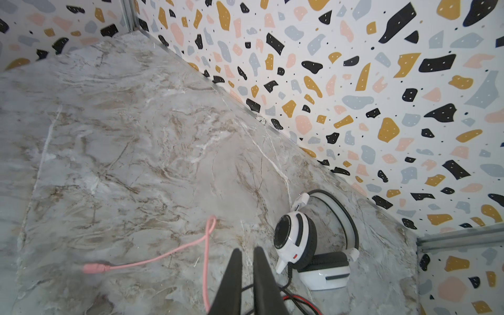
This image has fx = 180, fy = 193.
The gap between the jaw tips and the white-and-black headset at <300, 239> is about 10.5in.
